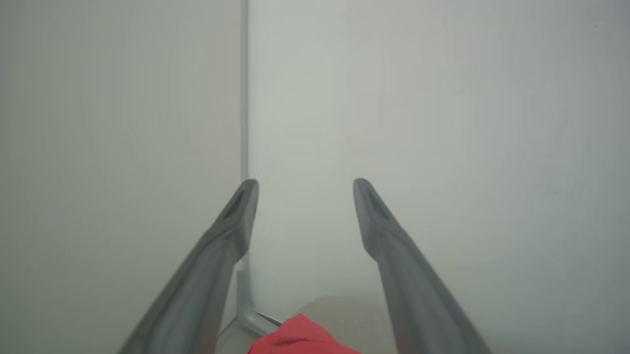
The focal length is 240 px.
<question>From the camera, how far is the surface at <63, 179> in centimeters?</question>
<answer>35.5 cm.</answer>
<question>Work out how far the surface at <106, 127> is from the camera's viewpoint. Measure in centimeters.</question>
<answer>41.1 cm.</answer>
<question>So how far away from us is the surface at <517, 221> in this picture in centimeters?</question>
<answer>47.4 cm.</answer>
